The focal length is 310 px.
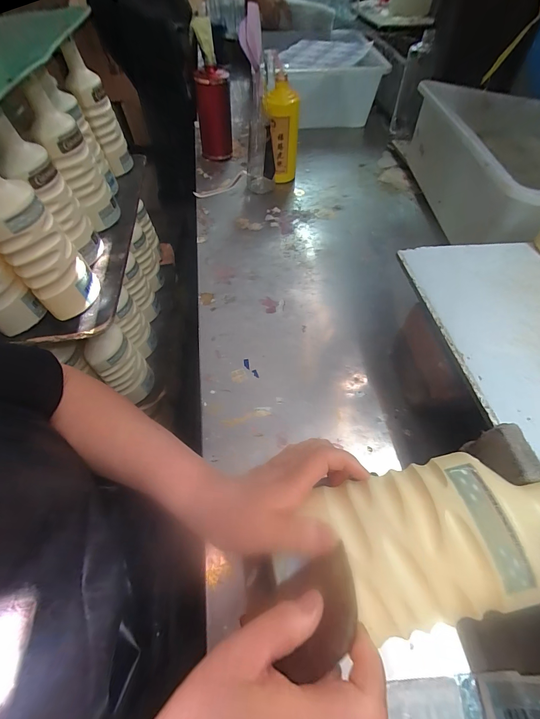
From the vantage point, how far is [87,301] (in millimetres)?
504

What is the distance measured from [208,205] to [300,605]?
28.91 inches

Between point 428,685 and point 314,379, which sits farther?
point 314,379

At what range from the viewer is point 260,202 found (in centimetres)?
73.7

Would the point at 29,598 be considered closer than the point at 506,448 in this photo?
Yes

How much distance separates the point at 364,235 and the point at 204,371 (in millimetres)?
456

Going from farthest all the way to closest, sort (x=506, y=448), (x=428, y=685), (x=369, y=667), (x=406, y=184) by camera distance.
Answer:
1. (x=406, y=184)
2. (x=428, y=685)
3. (x=506, y=448)
4. (x=369, y=667)

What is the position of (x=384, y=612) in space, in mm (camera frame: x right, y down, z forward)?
(75, 167, 206)

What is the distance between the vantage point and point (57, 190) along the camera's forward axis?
18.58 inches

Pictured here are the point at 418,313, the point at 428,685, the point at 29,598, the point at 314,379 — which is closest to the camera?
the point at 29,598

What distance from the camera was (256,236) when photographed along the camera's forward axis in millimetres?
656

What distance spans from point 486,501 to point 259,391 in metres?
0.29

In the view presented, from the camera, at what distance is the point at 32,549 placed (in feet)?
0.65

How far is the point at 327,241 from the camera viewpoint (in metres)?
0.66

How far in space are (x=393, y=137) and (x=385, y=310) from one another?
637mm

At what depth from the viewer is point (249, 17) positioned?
17.41 inches

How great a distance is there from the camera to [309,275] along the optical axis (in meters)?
0.60

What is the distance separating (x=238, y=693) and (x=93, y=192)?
682 mm

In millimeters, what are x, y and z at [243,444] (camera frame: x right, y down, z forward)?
(-34, 111, 410)

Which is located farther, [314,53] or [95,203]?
[314,53]

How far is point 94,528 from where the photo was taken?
0.25 meters

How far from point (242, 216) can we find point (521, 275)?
1.708 feet

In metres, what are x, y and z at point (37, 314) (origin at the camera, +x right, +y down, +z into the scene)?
(-0.365, -0.070, 0.490)
